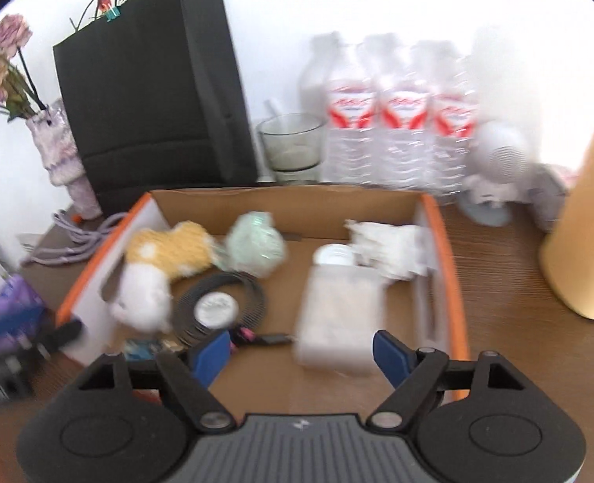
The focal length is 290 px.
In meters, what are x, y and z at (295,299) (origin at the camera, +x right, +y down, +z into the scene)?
(-0.001, 0.057, 0.284)

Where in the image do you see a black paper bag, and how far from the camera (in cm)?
[153, 101], 28.0 cm

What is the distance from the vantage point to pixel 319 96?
35.2 cm

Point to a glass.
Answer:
[292, 148]

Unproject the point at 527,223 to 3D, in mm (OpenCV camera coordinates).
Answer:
(349, -36, 341)

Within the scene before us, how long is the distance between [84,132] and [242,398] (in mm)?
410

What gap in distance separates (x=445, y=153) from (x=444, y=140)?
0.070 ft

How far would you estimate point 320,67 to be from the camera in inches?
12.80

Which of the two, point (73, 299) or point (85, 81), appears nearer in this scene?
point (73, 299)

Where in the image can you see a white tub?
(339, 312)

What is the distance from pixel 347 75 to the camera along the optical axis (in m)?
0.302

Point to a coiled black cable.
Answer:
(254, 304)

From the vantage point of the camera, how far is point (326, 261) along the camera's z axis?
0.964ft

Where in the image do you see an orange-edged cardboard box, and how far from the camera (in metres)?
[443, 234], 0.235 metres

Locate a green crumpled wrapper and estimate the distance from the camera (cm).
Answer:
(257, 244), 26.8 cm

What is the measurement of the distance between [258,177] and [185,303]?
0.750ft

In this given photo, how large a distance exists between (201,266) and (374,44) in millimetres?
328

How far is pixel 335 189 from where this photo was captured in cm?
29.3

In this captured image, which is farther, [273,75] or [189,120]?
[273,75]

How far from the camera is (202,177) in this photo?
34.0cm

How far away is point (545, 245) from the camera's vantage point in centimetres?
28.3

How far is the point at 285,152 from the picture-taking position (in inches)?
14.02

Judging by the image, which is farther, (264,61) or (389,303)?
(264,61)
